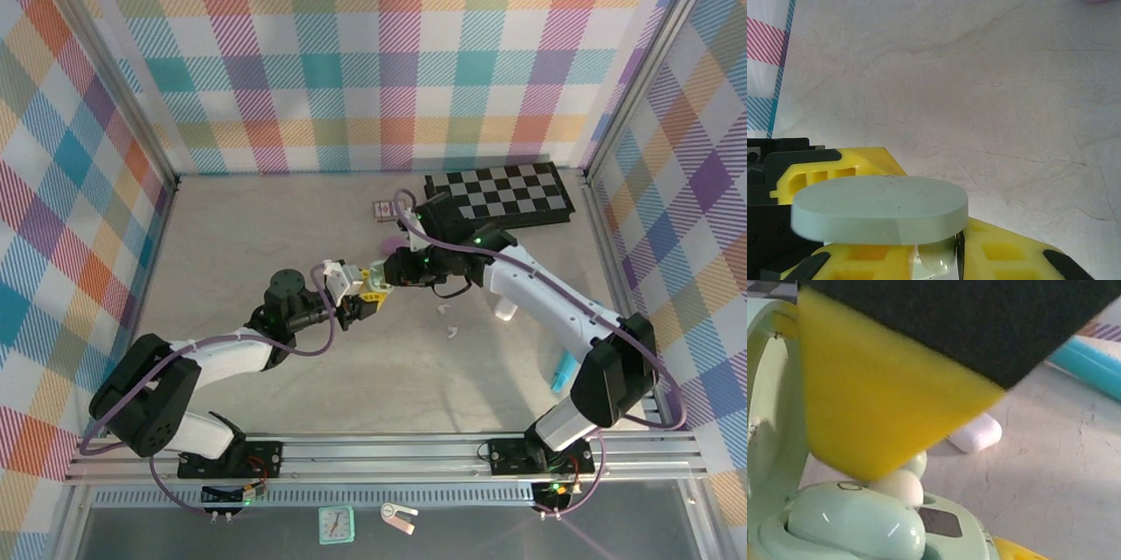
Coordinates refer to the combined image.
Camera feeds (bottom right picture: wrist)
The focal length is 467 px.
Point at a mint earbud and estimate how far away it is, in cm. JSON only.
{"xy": [856, 526], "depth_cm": 6.3}
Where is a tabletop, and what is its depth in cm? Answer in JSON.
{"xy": [1091, 504], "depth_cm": 34.7}
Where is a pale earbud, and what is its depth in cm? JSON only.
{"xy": [901, 488], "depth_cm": 8.7}
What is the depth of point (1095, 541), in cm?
31.9
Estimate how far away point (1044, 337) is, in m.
0.066
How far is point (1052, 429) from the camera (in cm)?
42.5
